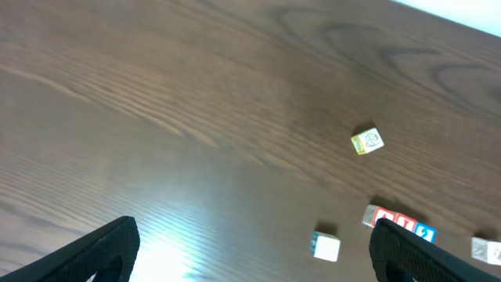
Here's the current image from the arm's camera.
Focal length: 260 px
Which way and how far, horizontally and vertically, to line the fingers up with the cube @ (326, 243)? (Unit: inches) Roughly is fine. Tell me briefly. Shift 4 inches to the right and 8 inches down.
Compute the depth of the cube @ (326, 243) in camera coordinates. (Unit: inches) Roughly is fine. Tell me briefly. It's roughly 14 inches from the lens.
